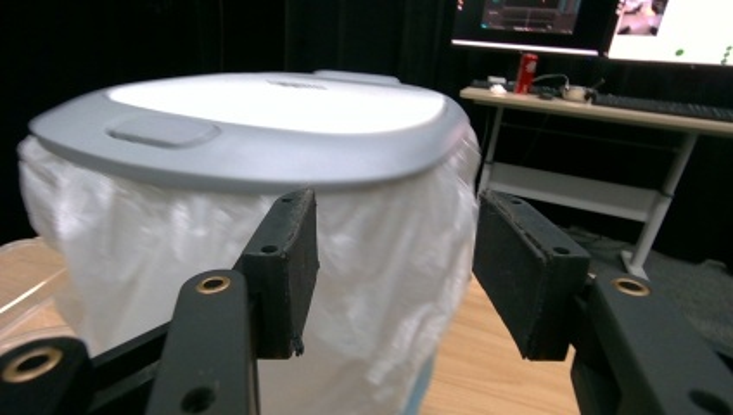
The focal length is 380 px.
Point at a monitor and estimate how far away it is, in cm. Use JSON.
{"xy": [550, 26], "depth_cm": 151.7}
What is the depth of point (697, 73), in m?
1.454
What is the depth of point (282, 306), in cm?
7.4
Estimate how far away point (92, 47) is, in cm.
112.6
